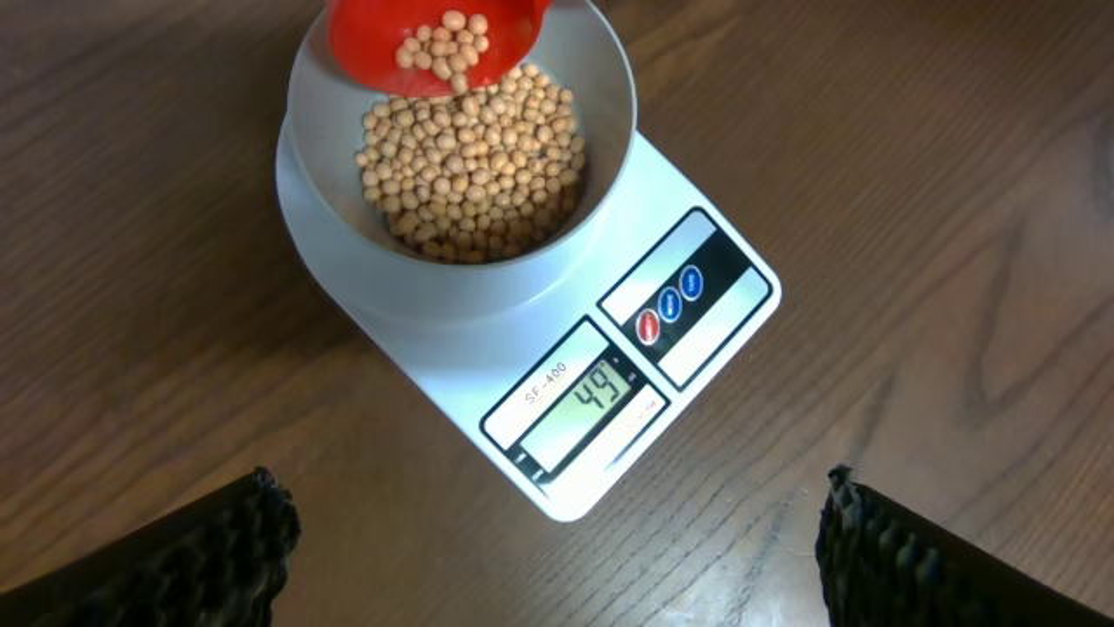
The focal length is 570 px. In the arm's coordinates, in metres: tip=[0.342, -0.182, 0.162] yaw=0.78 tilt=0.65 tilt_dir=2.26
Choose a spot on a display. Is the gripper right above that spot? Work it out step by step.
Display: at (601, 389)
Spot straight below the gripper: (534, 457)
Error right in the picture ≈ 0.029 m
Error up in the picture ≈ 0.029 m
Picture right, in the arm's axes = (cos(yaw), sin(yaw)) = (cos(0.78), sin(0.78)) = (0.711, 0.703)
Picture up, in the arm's axes = (-sin(yaw), cos(yaw)) = (-0.703, 0.711)
Move = error right × picture right + error up × picture up = 0.029 × (0.711, 0.703) + 0.029 × (-0.703, 0.711) = (0.000, 0.041) m
New position = tip + move = (0.342, -0.182) + (0.000, 0.041) = (0.342, -0.141) m
Distance to move = √(0.000² + 0.041²) = 0.041 m
Lined up (within 0.02 m)? 0.041 ≥ 0.02, so no
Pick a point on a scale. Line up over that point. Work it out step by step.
Scale: at (563, 373)
Spot straight below the gripper: (534, 457)
Error right in the picture ≈ 0.012 m
Error up in the picture ≈ 0.036 m
Picture right, in the arm's axes = (cos(yaw), sin(yaw)) = (cos(0.78), sin(0.78)) = (0.711, 0.703)
Picture up, in the arm's axes = (-sin(yaw), cos(yaw)) = (-0.703, 0.711)
Move = error right × picture right + error up × picture up = 0.012 × (0.711, 0.703) + 0.036 × (-0.703, 0.711) = (-0.017, 0.034) m
New position = tip + move = (0.342, -0.182) + (-0.017, 0.034) = (0.325, -0.148) m
Distance to move = √((-0.017)² + 0.034²) = 0.038 m
Lined up to begin with (within 0.02 m)? 0.038 ≥ 0.02, so no
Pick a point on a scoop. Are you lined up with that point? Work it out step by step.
Scoop: at (373, 25)
Spot straight below the gripper: (534, 457)
Error right in the picture ≈ -0.058 m
Error up in the picture ≈ 0.146 m
Picture right, in the arm's axes = (cos(yaw), sin(yaw)) = (cos(0.78), sin(0.78)) = (0.711, 0.703)
Picture up, in the arm's axes = (-sin(yaw), cos(yaw)) = (-0.703, 0.711)
Move = error right × picture right + error up × picture up = -0.058 × (0.711, 0.703) + 0.146 × (-0.703, 0.711) = (-0.144, 0.063) m
New position = tip + move = (0.342, -0.182) + (-0.144, 0.063) = (0.198, -0.119) m
Distance to move = √((-0.144)² + 0.063²) = 0.157 m
Lined up (within 0.02 m)? 0.157 ≥ 0.02, so no
